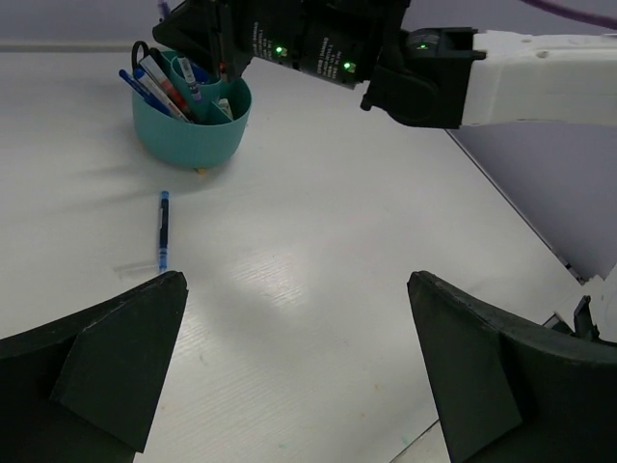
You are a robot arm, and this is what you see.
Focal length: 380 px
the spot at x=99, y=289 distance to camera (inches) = 15.3
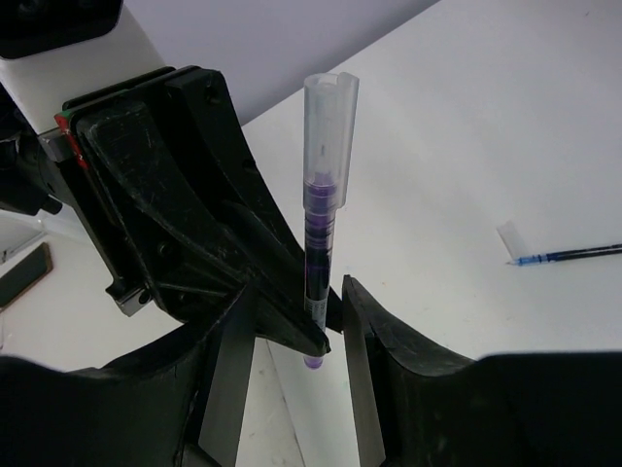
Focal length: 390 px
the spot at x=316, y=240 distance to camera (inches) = 5.2
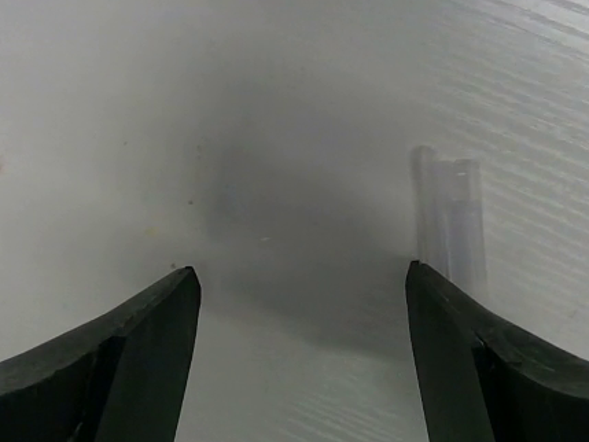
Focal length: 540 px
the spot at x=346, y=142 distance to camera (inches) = 5.7
